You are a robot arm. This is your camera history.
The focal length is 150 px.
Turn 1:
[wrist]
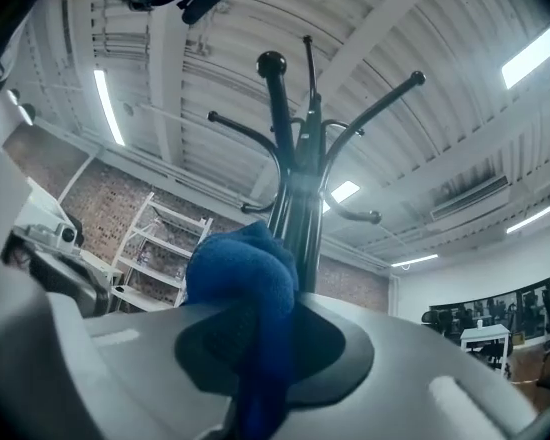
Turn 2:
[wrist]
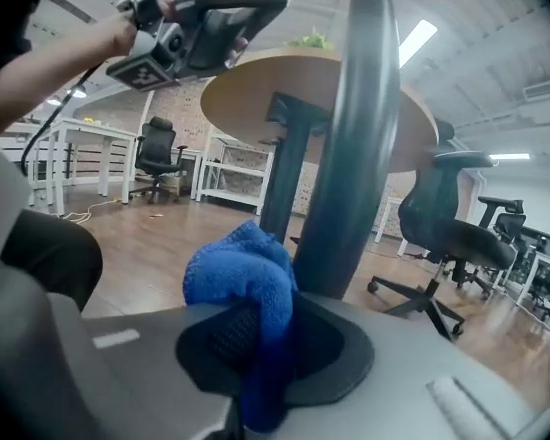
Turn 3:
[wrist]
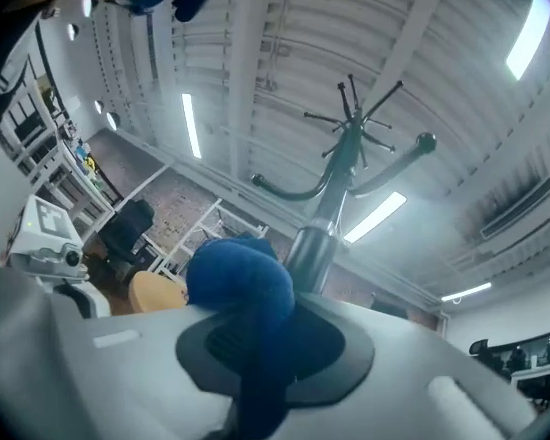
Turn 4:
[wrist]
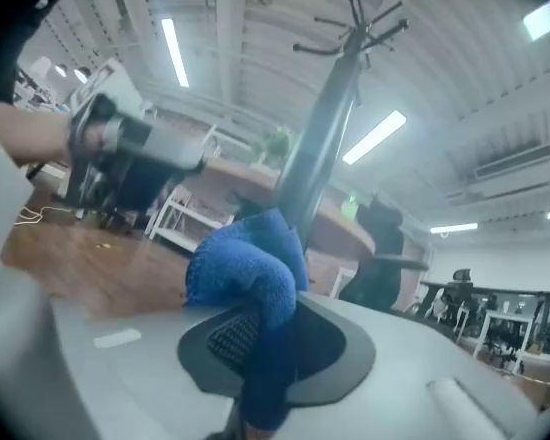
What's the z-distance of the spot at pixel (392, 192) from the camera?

10.2ft, roughly.

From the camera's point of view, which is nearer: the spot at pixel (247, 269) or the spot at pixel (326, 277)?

The spot at pixel (247, 269), by the look of it.

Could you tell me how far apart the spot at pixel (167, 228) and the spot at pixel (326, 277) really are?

Approximately 10.4ft.

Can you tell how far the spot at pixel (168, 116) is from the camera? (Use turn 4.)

8.3ft or so.

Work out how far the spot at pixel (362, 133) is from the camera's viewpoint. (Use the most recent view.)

The spot at pixel (362, 133) sits about 7.1ft away.

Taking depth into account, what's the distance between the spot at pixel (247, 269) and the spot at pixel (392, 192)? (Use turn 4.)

Somewhere around 14.0ft.

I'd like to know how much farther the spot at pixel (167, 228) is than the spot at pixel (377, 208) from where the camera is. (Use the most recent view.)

I'd say 4.8ft.

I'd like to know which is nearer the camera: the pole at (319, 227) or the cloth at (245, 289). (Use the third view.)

Looks like the cloth.

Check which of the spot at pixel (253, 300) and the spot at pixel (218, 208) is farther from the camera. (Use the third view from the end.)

The spot at pixel (218, 208), I'd say.

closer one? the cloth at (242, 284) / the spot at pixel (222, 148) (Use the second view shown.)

Should be the cloth at (242, 284).

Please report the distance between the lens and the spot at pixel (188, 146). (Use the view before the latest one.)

10.0ft, roughly.

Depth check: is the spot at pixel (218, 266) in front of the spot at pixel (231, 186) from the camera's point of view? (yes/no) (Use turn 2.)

Yes

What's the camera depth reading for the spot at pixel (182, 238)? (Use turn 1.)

Looks like 7.7ft.

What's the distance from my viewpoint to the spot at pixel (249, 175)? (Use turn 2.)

8.7ft, roughly.

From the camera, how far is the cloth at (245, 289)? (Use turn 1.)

I'd estimate 0.3ft.

